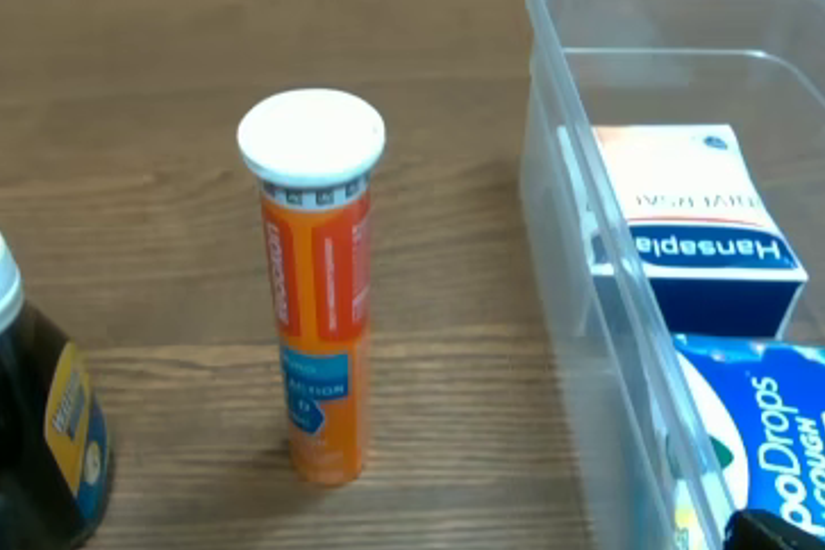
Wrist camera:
At which pixel can you see the dark bottle, and how far away, in centimeters? (7, 398), 19.1 cm
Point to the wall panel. not in frame
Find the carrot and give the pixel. not in frame
left or right of the gripper, the orange tube at (314, 296)? left
